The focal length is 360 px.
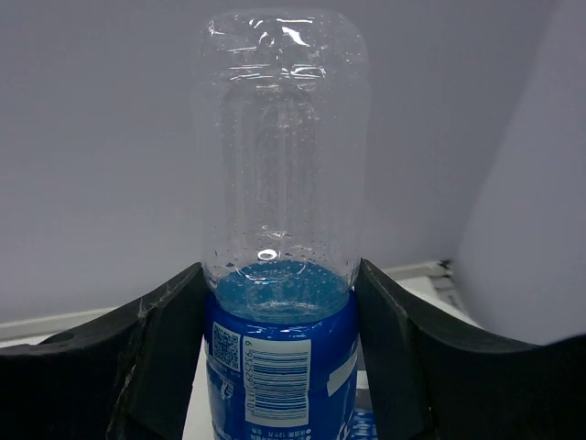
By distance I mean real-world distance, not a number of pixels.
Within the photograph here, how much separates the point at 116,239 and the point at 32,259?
0.463 ft

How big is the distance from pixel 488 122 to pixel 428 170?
0.102 metres

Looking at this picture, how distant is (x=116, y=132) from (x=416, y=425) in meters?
0.465

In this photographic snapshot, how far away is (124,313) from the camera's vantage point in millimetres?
92

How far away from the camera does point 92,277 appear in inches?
24.07

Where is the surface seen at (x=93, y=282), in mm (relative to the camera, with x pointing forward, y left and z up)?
(621, 347, -104)

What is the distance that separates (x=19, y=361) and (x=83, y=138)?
0.467m

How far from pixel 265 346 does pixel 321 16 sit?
1.208 ft

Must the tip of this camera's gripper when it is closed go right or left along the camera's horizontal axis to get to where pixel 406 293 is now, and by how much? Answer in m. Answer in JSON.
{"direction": "right", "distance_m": 0.038}

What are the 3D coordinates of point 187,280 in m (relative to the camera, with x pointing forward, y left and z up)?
(0.120, 0.036, -0.019)

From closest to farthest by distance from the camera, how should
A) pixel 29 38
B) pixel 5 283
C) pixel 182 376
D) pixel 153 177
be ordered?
pixel 182 376
pixel 29 38
pixel 153 177
pixel 5 283

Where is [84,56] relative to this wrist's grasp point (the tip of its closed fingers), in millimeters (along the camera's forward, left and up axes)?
(227, 216, 194)

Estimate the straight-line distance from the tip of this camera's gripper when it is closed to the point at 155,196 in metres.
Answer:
0.418

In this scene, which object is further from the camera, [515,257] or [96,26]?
[515,257]

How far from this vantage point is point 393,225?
2.047 ft

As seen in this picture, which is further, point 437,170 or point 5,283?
point 5,283

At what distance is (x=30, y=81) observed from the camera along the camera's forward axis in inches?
15.20

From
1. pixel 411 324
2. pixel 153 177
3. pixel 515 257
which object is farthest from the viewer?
pixel 515 257

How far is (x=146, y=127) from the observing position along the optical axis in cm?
44.2

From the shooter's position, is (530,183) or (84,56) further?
(530,183)

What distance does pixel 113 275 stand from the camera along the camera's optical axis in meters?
0.616

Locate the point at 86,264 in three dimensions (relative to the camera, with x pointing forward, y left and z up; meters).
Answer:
(0.589, 0.342, -0.068)

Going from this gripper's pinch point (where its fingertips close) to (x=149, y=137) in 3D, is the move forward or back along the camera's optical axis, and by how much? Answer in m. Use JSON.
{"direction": "forward", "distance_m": 0.302}

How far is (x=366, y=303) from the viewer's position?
0.400 ft

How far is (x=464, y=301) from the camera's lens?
2.319 feet

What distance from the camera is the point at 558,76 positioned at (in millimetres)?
427

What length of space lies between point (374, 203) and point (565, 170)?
0.250m
